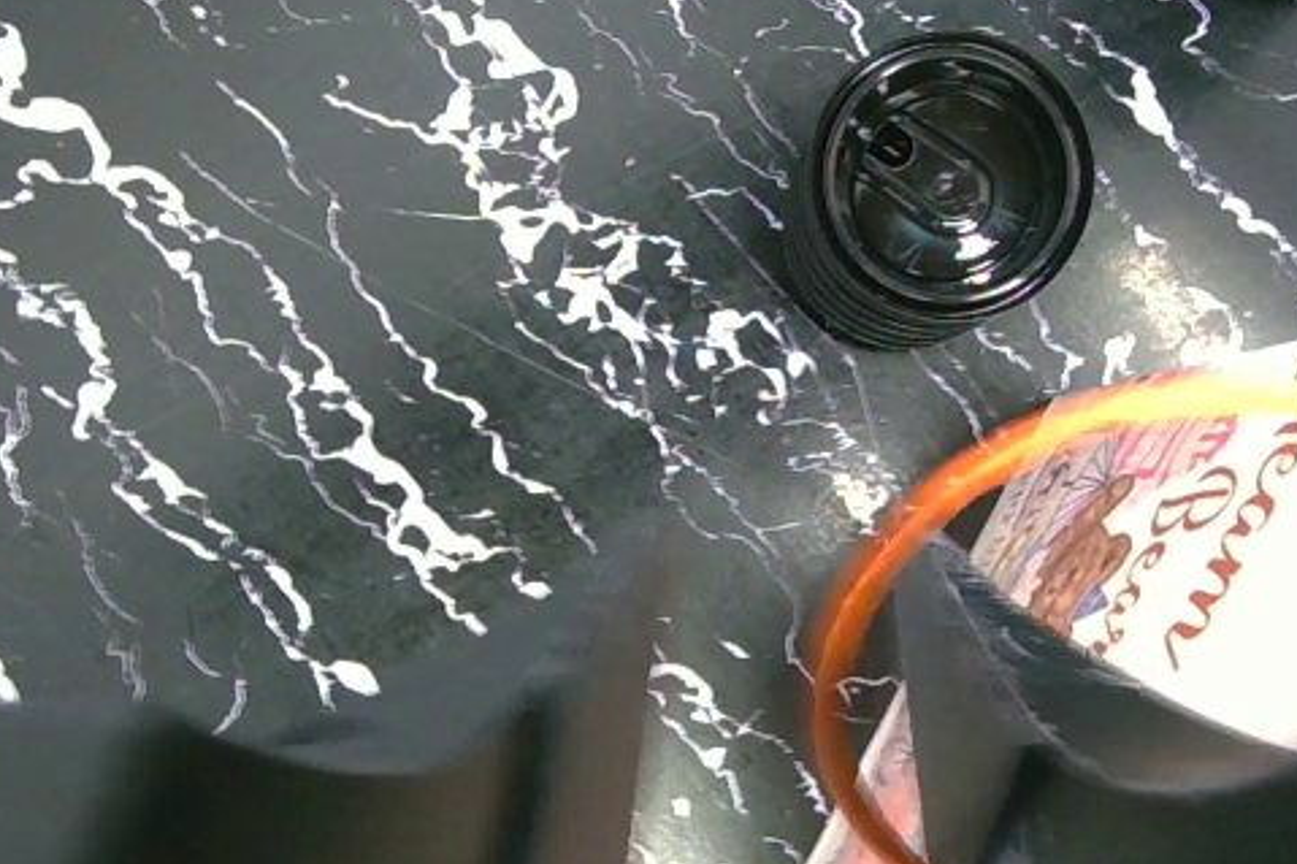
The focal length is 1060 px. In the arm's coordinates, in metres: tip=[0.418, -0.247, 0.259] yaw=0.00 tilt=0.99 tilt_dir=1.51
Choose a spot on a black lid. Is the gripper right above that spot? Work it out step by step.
Black lid: at (951, 166)
Spot straight below the gripper: (719, 541)
Error right in the picture ~ 0.069 m
Error up in the picture ~ 0.121 m
Picture right, in the arm's axes = (cos(yaw), sin(yaw)) = (cos(0.00), sin(0.00)) = (1.000, 0.000)
Picture up, in the arm's axes = (-sin(yaw), cos(yaw)) = (0.000, 1.000)
Move = error right * picture right + error up * picture up = 0.069 * (1.000, 0.000) + 0.121 * (0.000, 1.000) = (0.069, 0.121) m
Target = tip + move = (0.418, -0.247) + (0.069, 0.121) = (0.487, -0.126) m
Length of the move = sqrt(0.069**2 + 0.121**2) = 0.139 m
Lined up (within 0.02 m)? 0.139 >= 0.02, so no
